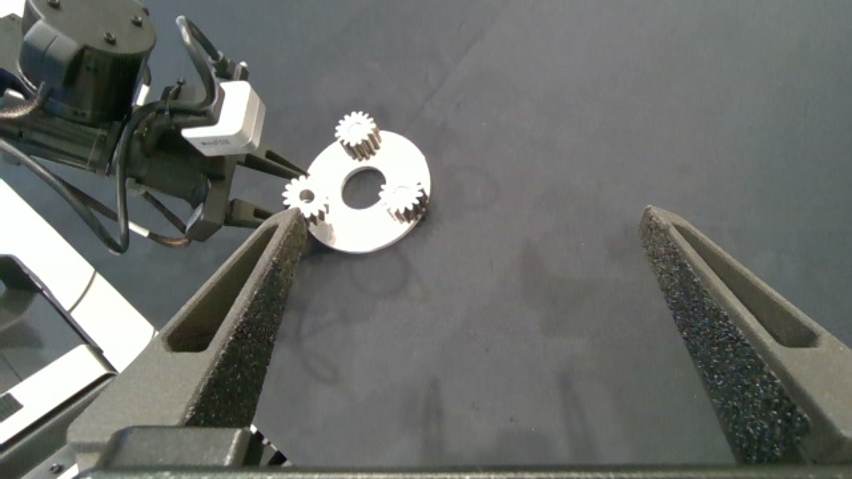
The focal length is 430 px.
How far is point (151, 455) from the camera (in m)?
0.061
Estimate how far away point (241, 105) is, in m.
0.289
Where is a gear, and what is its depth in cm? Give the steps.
Position in the image: (360, 139)
Edges: (342, 119), (376, 152)
Span in pixels = sqrt((376 - 342)^2 + (152 - 119)^2) = 47 px
Physical span ≈ 4.7 cm
Distance from the camera = focal length * physical span / span in pixels = 430 * 4.7 / 47 = 43.0 cm
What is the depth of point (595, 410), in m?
0.339
